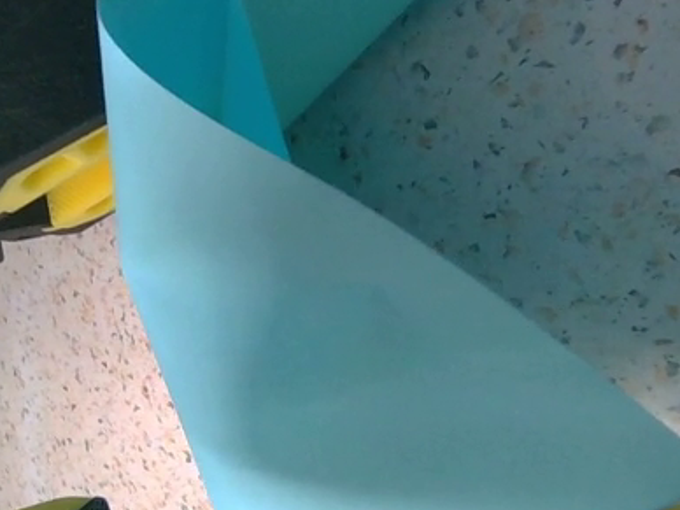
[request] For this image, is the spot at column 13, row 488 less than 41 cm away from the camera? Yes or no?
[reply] Yes.
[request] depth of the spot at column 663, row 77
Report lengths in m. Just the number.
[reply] 0.107
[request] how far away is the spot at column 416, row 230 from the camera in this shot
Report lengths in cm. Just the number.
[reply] 14.0
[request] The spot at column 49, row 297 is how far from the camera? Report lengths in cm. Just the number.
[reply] 24.4
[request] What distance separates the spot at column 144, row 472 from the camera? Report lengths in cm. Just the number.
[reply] 21.7
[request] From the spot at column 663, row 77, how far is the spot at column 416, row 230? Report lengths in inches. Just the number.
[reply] 2.1
